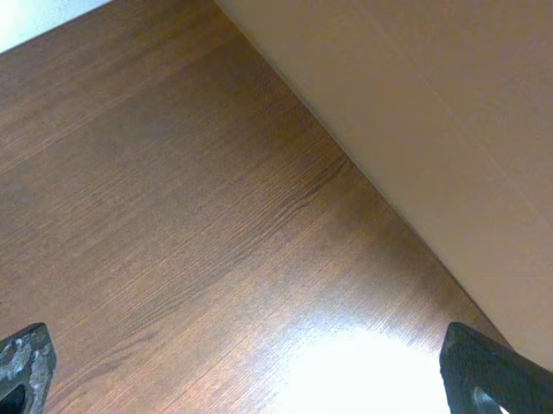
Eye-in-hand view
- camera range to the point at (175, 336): 18 in
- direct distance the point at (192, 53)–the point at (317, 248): 14 in
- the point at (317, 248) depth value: 21 in
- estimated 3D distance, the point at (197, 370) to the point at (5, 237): 11 in
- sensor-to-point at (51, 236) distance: 17 in
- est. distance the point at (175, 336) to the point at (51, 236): 8 in
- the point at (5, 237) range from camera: 17 in
